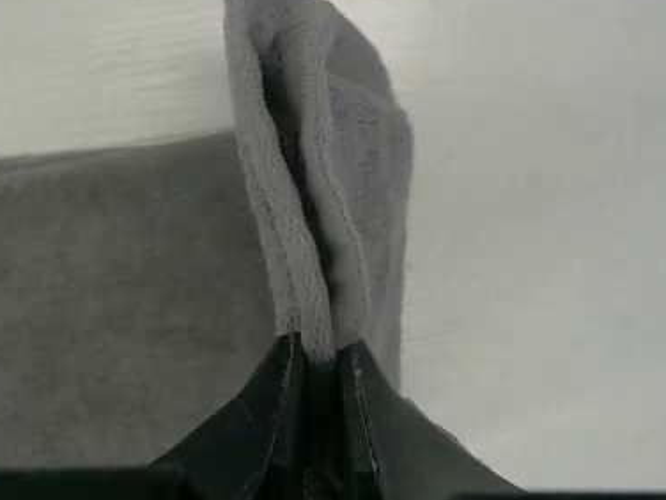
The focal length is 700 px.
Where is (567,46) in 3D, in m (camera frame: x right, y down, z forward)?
(0.112, -0.097, 0.335)

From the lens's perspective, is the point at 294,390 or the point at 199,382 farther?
the point at 199,382

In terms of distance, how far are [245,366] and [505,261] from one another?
0.452 ft

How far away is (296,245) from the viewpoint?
0.13 m

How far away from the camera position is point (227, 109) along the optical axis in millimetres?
309

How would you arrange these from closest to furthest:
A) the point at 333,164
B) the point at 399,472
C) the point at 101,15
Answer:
the point at 399,472 < the point at 333,164 < the point at 101,15

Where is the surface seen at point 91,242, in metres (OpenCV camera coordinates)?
(-0.107, -0.003, 0.307)

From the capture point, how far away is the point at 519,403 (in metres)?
0.36

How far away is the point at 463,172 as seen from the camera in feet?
1.10

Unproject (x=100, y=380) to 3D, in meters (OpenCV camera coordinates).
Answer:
(-0.107, 0.060, 0.317)

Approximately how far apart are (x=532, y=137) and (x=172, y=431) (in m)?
0.22

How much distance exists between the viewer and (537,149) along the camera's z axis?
1.119 feet

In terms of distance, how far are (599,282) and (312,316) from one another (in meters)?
0.27

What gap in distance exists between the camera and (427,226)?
13.25 inches

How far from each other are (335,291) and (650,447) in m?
0.32

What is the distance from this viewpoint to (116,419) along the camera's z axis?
322 millimetres

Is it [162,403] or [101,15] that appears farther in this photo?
[162,403]

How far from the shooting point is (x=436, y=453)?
84 mm

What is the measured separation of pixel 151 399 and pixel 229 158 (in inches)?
4.64

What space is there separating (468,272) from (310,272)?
8.89 inches

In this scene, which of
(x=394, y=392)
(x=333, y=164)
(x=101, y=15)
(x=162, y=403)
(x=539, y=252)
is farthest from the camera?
(x=539, y=252)

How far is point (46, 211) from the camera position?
0.30 meters

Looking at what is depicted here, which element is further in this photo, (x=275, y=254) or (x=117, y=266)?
(x=117, y=266)
